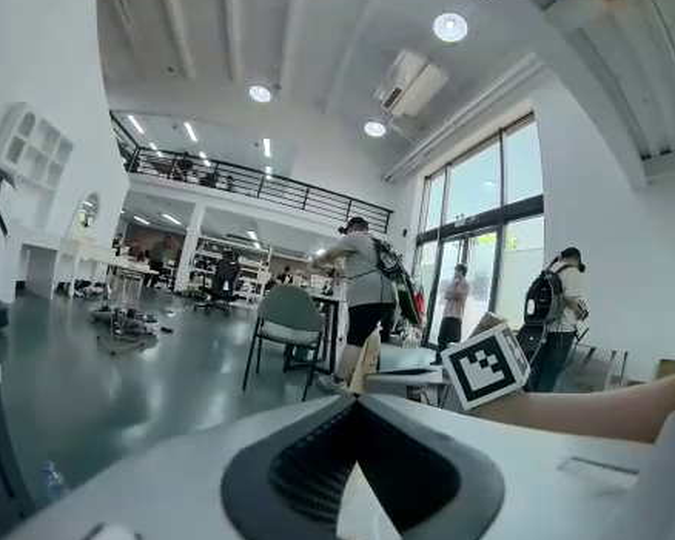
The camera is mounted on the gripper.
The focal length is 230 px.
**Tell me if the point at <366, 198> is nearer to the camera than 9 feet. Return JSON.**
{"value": false}

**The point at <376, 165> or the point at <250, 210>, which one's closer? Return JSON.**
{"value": "point at <250, 210>"}

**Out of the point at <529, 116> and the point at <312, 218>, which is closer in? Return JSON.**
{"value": "point at <529, 116>"}

